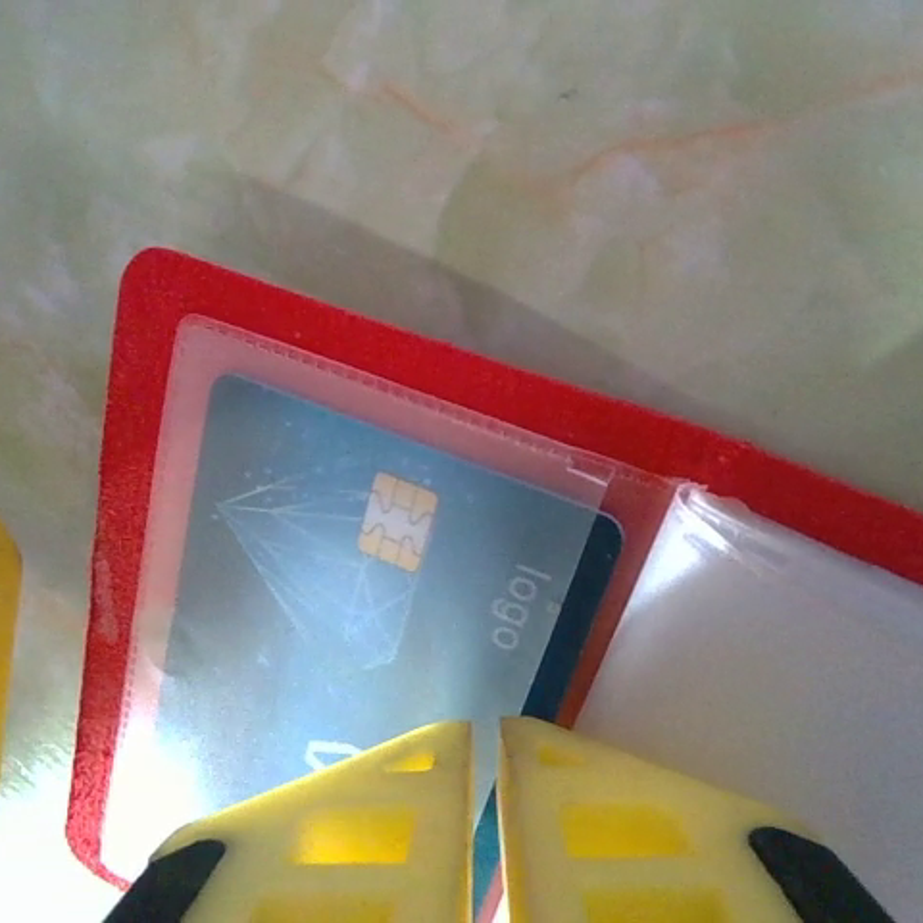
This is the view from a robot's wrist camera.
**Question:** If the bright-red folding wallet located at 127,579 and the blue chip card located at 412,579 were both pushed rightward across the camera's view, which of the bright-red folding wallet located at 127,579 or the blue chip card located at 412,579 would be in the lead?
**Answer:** The blue chip card

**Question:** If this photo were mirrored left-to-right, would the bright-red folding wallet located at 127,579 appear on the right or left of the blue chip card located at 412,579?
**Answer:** Right

